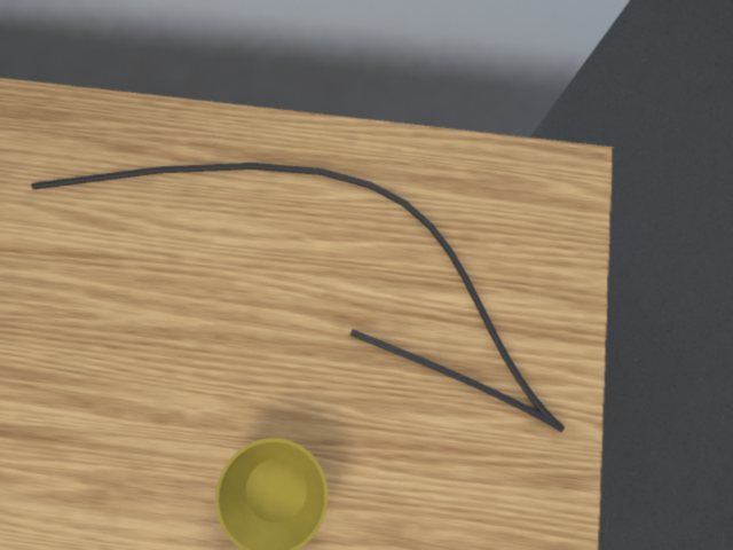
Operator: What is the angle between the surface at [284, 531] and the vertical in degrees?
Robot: approx. 38°
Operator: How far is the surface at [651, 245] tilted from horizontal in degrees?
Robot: approx. 0°
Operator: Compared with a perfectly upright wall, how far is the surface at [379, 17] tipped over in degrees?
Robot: approx. 0°
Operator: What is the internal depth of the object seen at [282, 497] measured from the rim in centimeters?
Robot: approx. 2 cm
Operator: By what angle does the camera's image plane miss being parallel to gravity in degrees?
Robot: approx. 80°
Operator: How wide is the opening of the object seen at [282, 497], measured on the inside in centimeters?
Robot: approx. 8 cm
